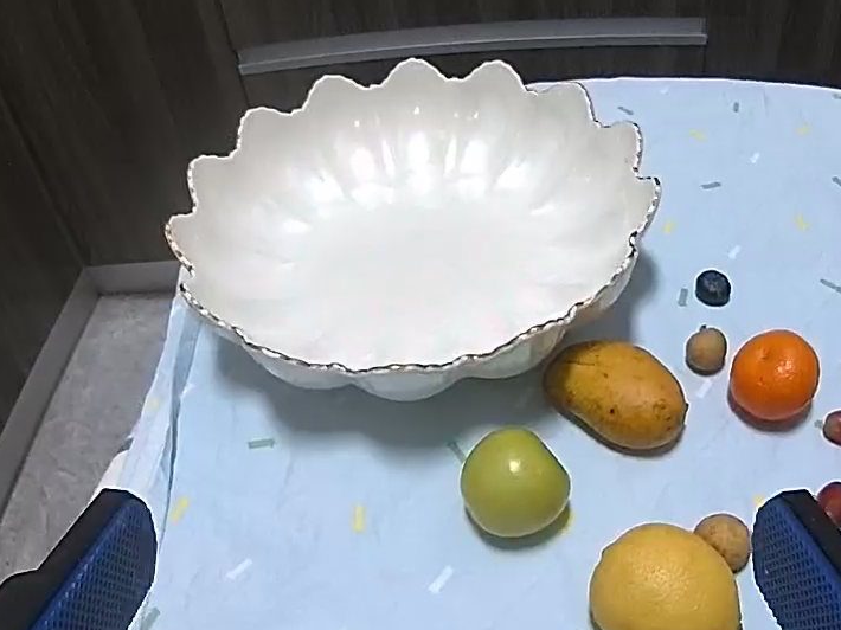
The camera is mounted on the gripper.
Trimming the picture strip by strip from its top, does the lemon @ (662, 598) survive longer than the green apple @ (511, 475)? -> yes
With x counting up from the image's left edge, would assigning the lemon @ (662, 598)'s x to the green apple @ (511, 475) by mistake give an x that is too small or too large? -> too large
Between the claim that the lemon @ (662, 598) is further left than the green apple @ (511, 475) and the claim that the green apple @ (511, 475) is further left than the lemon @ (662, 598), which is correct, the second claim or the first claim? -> the second claim
